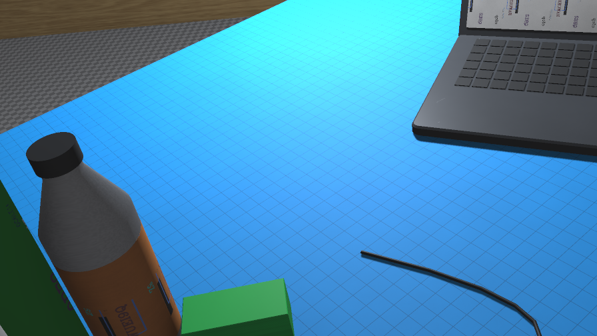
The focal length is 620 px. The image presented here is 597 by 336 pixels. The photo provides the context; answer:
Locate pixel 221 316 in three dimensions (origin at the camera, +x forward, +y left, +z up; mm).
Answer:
(454, 56, -108)

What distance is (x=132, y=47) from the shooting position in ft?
8.93

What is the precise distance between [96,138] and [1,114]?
6.225 ft

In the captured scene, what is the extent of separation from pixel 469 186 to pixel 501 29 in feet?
0.92

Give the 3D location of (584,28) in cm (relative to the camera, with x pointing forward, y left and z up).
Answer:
(72.0, -32.9, 16.1)

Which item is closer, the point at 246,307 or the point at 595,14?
the point at 246,307

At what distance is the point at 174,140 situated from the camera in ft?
2.36

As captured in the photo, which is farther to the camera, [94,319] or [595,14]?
[595,14]

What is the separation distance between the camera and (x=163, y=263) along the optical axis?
557mm

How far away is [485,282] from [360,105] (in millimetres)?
290

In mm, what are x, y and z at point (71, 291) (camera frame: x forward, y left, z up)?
(415, 151, -82)

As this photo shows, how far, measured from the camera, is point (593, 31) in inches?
28.20

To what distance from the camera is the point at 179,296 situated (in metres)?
0.52

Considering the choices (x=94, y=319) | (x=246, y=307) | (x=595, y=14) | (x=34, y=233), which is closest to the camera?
(x=94, y=319)

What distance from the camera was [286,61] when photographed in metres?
0.83

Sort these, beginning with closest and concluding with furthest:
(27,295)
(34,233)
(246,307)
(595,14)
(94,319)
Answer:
(27,295) < (94,319) < (246,307) < (34,233) < (595,14)

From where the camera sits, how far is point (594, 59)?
26.99 inches

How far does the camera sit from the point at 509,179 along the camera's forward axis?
0.57 m

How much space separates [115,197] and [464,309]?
26.3 centimetres

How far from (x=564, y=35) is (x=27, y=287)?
63.5cm

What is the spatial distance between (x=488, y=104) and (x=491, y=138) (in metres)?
0.06

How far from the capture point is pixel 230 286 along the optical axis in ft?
1.71

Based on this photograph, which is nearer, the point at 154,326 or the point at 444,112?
the point at 154,326
